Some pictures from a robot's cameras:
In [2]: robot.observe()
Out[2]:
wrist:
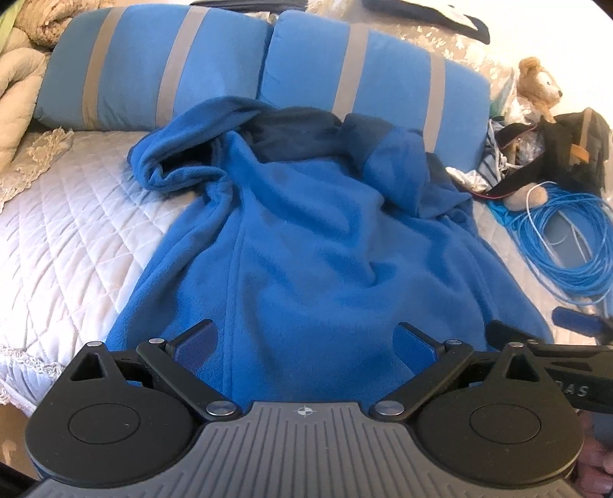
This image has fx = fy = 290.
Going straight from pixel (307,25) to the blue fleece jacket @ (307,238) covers 49.1cm.
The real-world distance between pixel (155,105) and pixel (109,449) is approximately 63.6cm.
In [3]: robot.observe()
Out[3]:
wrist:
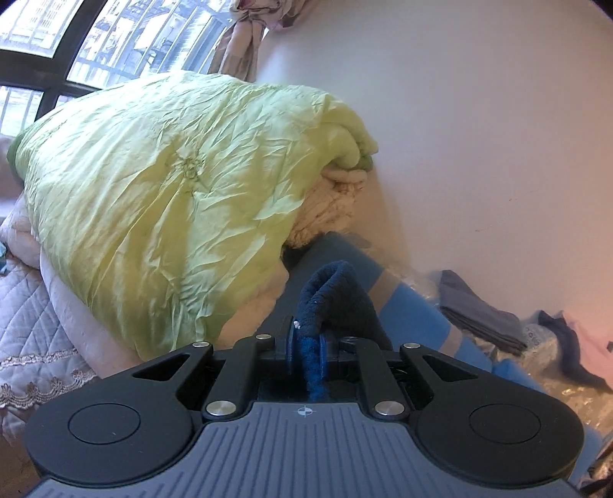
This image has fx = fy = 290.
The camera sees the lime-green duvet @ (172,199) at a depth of 30.0cm.
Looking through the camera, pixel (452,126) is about 81.8cm away.
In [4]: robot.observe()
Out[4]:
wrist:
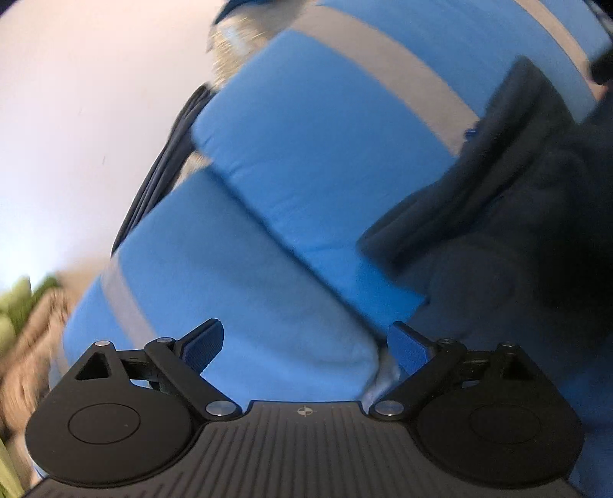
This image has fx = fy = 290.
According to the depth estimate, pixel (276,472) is 4.3cm from the camera.
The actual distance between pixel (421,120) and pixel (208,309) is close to 28.9cm.
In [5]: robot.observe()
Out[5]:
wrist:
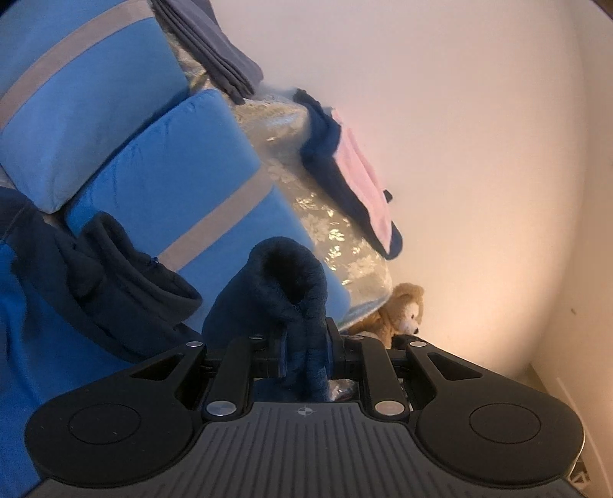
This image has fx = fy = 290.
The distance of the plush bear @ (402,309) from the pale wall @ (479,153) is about 63.3cm.
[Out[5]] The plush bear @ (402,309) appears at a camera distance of 100.1cm.
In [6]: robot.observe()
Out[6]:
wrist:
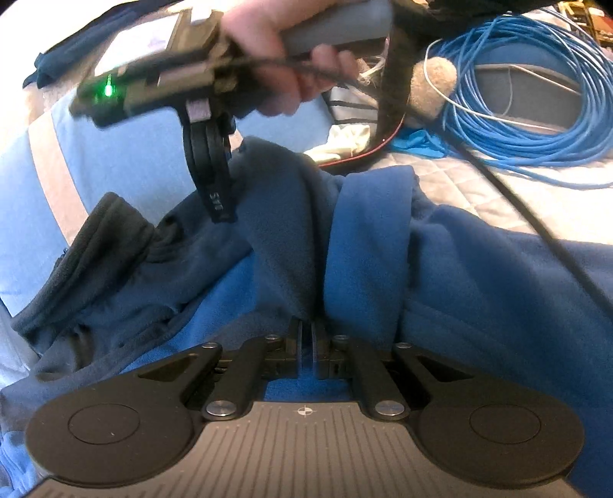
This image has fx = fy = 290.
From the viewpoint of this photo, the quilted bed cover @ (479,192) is 22.9cm away.
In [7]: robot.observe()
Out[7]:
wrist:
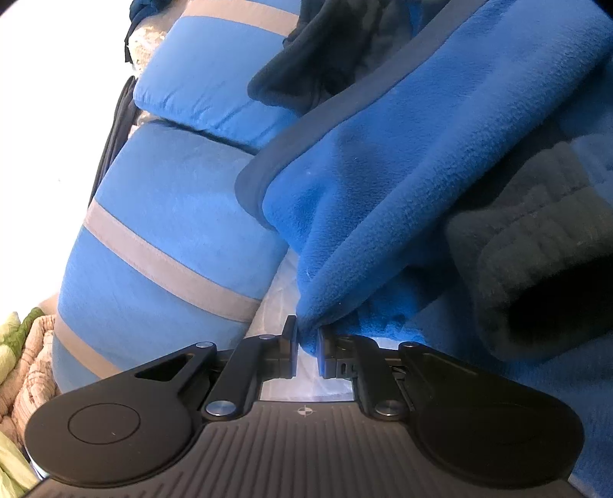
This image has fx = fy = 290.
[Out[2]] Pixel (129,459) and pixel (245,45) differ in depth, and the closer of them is pixel (129,459).
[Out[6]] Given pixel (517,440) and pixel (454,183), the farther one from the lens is pixel (454,183).
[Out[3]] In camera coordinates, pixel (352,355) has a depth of 9.7cm.
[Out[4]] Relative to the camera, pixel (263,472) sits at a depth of 4.2cm.
